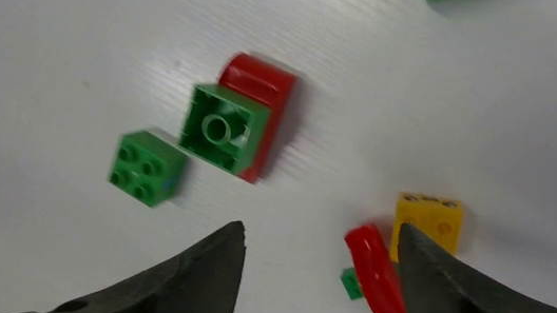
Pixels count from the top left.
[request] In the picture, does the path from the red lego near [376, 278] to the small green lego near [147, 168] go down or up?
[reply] up
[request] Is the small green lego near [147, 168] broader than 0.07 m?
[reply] no
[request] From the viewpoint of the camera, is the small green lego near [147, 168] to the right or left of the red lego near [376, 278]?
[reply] left
